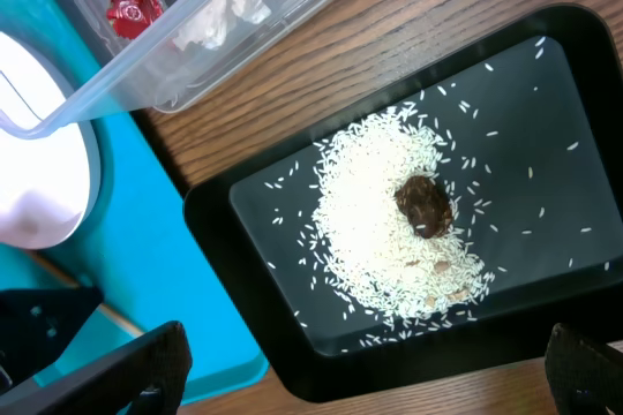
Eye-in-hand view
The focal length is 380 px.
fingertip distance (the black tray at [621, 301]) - 22 cm.
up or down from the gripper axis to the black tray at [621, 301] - Down.
